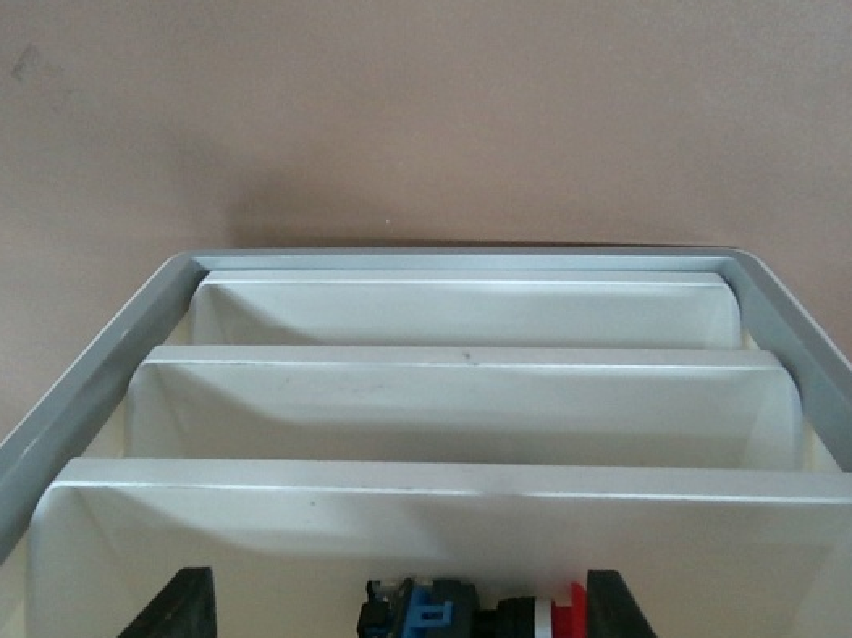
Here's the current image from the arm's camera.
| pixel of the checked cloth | Can't see any checked cloth. |
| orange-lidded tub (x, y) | Orange-lidded tub not visible. |
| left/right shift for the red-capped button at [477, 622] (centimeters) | right by 2.2 |
